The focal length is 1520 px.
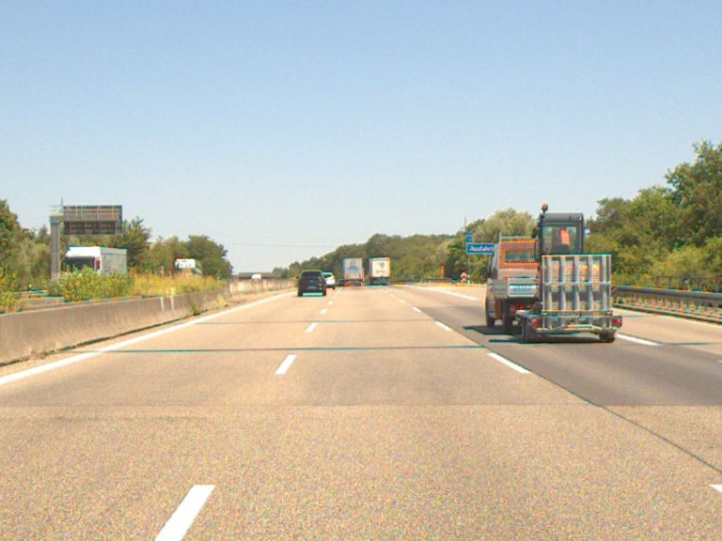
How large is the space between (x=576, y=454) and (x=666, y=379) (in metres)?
8.79

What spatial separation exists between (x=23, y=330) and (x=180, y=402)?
35.0 feet

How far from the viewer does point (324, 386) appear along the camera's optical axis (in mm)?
20626

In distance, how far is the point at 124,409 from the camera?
17.2 m

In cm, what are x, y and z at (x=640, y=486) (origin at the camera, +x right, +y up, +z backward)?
(202, -149, -1091)

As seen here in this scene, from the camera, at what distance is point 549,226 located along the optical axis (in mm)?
32750

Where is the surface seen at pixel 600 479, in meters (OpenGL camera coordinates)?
(1.80, -1.50, -11.39)

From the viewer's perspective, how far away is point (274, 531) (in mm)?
9149

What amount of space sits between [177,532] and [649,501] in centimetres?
333

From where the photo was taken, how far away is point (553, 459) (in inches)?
496

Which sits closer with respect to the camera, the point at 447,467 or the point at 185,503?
the point at 185,503

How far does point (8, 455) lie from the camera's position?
12.9 meters

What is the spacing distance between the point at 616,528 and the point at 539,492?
1503mm

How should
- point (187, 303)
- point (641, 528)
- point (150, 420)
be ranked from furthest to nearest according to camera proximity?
point (187, 303), point (150, 420), point (641, 528)

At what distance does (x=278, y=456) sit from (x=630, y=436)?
3.58 m

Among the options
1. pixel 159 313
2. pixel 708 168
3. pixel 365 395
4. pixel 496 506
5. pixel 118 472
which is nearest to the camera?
pixel 496 506

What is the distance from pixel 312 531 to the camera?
9.06m

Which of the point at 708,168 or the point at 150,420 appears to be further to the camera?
the point at 708,168

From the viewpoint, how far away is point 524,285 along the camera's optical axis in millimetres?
36164

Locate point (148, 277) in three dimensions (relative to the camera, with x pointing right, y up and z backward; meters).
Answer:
(-7.89, -0.25, -56.50)

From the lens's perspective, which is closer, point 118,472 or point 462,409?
point 118,472

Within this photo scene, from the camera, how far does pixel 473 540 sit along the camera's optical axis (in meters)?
8.70

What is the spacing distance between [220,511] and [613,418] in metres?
7.25
